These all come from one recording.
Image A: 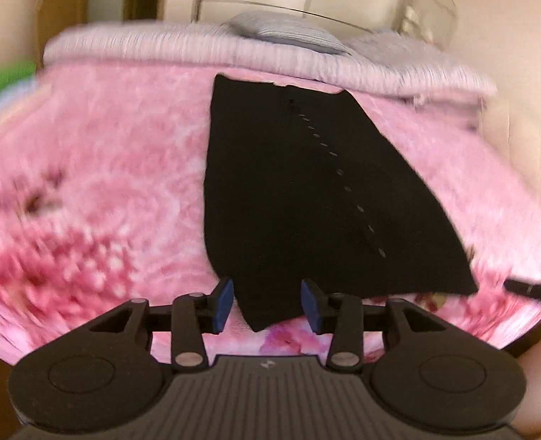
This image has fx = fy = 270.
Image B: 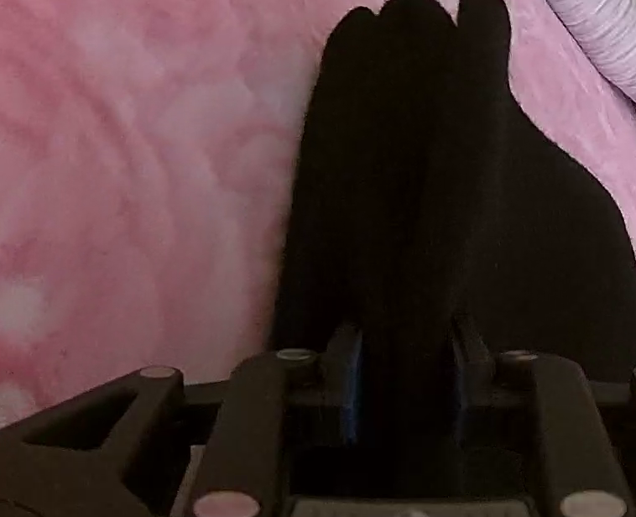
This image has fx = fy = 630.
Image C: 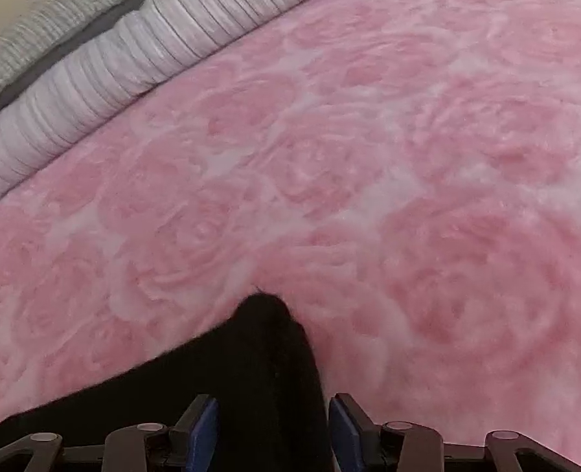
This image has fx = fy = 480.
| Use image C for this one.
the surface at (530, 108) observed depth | 27.0 cm. |
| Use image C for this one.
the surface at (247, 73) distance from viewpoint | 50.9 cm. |
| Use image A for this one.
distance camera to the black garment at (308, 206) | 32.8 cm. |
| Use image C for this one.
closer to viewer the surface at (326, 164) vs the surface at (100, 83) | The surface at (326, 164). |
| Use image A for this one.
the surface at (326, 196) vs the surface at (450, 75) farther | The surface at (450, 75). |
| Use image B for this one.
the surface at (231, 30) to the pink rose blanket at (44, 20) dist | 8.6 cm. |
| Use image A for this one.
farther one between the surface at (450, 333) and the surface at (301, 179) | The surface at (301, 179). |
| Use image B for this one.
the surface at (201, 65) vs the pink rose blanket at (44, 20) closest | The pink rose blanket at (44, 20). |
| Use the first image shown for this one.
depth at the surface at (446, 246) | 32.8 cm. |
